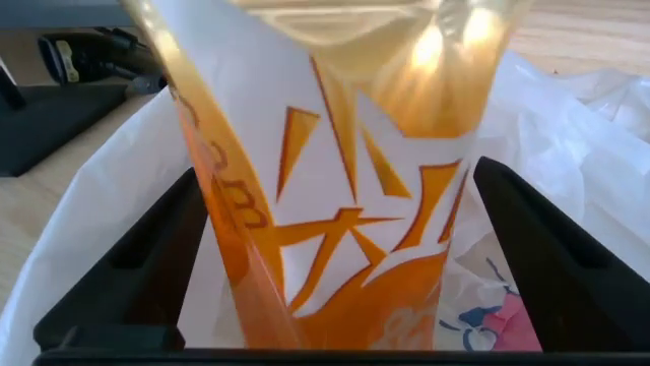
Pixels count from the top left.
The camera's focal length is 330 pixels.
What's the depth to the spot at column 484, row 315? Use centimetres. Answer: Measured from the camera, the spot at column 484, row 315 is 15.6 cm away.
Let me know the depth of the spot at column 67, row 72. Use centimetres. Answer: Measured from the camera, the spot at column 67, row 72 is 43.5 cm away.
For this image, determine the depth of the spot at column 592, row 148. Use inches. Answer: Seen from the camera, the spot at column 592, row 148 lies at a depth of 6.1 in.
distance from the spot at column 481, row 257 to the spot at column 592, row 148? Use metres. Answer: As the crow flies, the spot at column 481, row 257 to the spot at column 592, row 148 is 0.072 m.
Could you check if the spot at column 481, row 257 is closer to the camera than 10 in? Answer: yes
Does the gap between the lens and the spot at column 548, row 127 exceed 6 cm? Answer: yes
